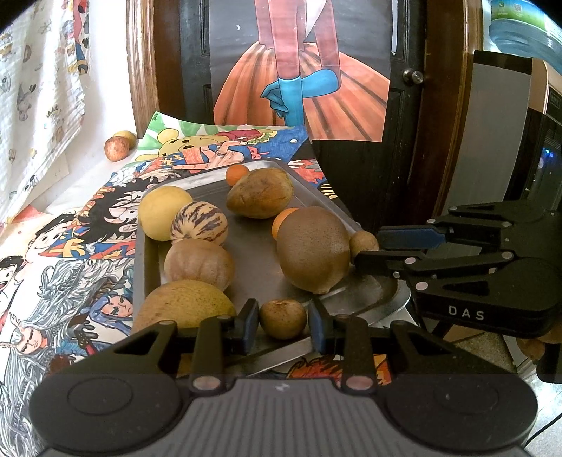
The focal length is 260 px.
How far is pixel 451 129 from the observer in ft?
2.02

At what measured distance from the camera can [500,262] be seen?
0.10m

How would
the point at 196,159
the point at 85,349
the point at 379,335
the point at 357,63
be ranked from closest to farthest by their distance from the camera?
the point at 379,335, the point at 85,349, the point at 196,159, the point at 357,63

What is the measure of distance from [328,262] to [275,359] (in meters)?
0.07

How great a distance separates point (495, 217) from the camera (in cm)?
14.4

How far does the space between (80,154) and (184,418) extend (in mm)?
615

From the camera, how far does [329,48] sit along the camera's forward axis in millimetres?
650

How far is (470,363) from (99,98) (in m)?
0.75

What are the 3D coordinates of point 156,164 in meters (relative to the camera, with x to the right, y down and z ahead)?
(-0.224, -0.140, 0.405)

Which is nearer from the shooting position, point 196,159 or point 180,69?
point 196,159

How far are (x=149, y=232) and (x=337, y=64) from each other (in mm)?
791

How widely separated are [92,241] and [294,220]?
0.792ft

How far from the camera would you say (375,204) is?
102.9 centimetres

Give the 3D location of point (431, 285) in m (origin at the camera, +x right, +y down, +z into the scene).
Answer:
(0.078, 0.022, 0.121)

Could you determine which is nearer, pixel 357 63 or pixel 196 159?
pixel 196 159

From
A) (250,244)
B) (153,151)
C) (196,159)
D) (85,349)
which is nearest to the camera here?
(85,349)

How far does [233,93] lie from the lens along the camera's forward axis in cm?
72.7

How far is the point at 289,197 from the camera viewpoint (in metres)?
0.26

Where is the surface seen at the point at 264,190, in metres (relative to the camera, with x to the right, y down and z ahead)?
(-0.018, -0.052, 0.246)

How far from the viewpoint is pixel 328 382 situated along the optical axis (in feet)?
0.20

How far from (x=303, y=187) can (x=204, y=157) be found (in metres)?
0.20

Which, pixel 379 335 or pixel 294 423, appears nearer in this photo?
pixel 294 423

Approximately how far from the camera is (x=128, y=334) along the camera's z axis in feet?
0.51
